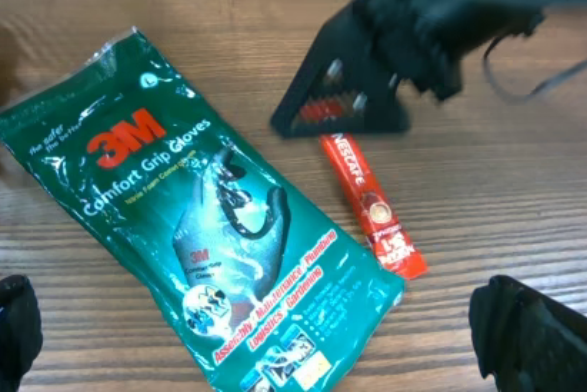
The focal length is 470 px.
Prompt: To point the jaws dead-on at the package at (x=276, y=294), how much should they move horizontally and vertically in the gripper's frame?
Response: right: 1.0 cm and down: 15.2 cm

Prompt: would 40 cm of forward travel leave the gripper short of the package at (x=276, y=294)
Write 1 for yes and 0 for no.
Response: 0

